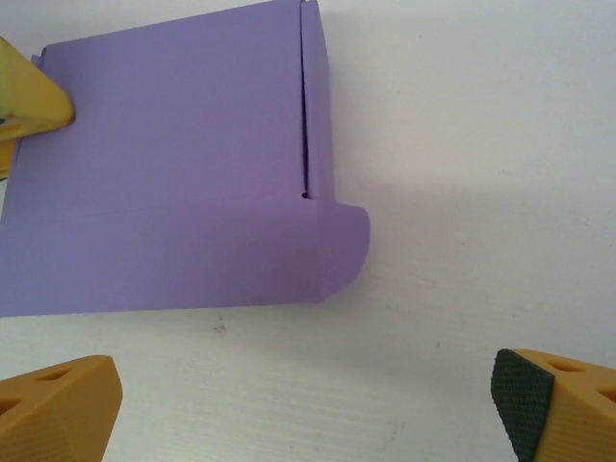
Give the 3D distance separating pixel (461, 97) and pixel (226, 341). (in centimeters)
They're about 16.7 cm apart.

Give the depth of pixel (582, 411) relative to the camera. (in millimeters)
66 mm from the camera.

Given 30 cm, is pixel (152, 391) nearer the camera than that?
Yes

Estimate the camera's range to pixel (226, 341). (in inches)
Maybe 6.9 in.

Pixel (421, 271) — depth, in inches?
Close to 6.7 in.

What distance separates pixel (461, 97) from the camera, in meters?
0.191 m.

